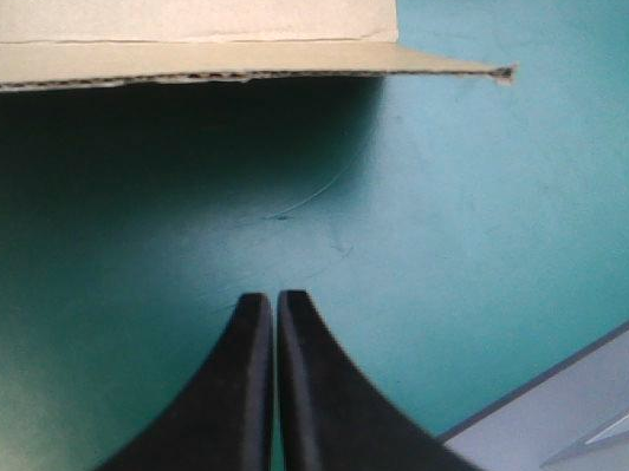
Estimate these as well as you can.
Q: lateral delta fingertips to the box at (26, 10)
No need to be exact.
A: left: 0.09 m
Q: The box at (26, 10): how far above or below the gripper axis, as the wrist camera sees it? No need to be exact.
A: up: 0.06 m
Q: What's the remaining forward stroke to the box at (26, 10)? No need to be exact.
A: 0.12 m
